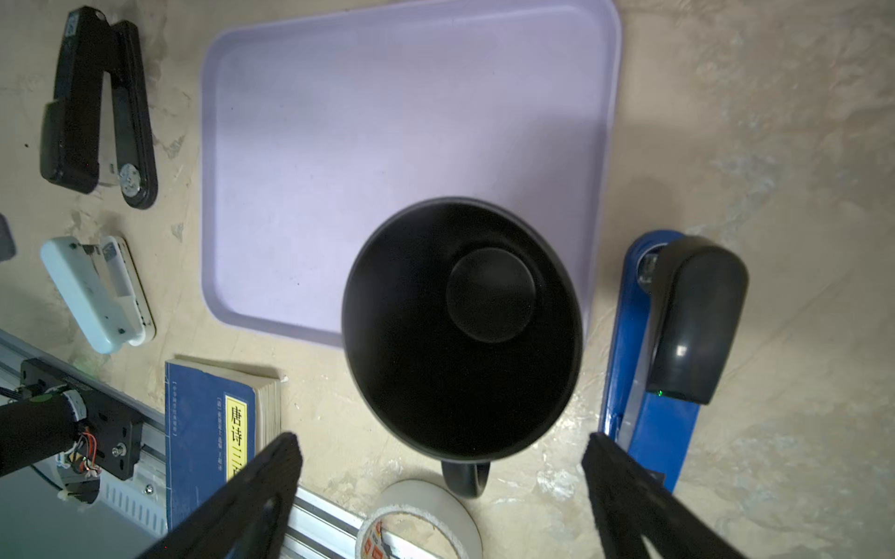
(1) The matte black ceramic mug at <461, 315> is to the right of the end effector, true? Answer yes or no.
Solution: Yes.
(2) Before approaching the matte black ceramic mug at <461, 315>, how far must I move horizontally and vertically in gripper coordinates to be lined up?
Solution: Right 1.5 cm / down 3.1 cm.
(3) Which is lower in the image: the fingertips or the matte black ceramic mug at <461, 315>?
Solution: The fingertips.
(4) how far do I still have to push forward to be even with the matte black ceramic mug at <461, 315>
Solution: 11.7 cm.
